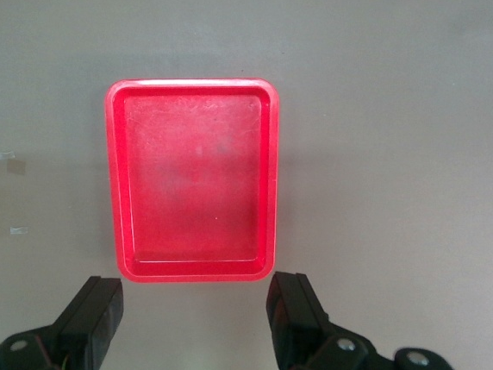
Tell me if the red tray would slide into a 0.4 metres opening without touching the sides. Format: JSON -> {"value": true}
Find the depth of the red tray. Measure in m. Round it. Format: JSON -> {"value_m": 0.54}
